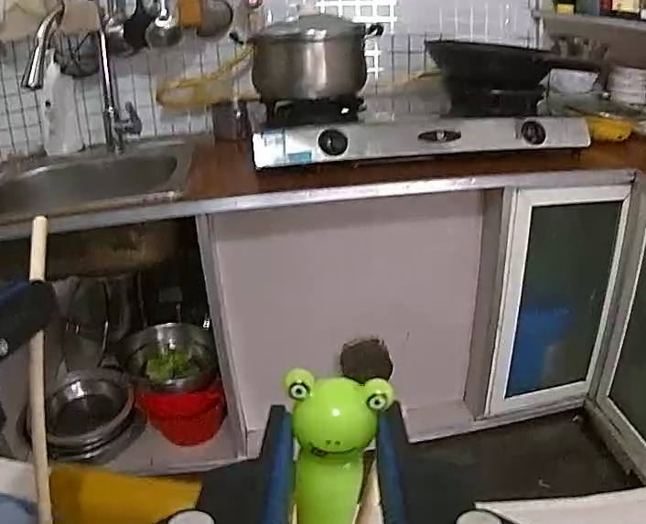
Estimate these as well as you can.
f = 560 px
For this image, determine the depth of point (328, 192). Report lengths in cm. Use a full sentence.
From the viewpoint of this photo, point (328, 192) is 98.5 cm away.
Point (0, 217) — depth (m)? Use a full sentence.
Seen from the camera, point (0, 217) lies at a depth of 0.974 m.
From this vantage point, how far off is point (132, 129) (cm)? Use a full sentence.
From the lens, point (132, 129) is about 131.1 cm away.
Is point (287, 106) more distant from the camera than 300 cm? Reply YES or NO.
NO
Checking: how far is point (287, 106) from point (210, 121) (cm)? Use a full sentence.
Point (287, 106) and point (210, 121) sit about 36.6 cm from each other.
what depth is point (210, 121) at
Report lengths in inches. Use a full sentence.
Seen from the camera, point (210, 121) lies at a depth of 57.1 in.
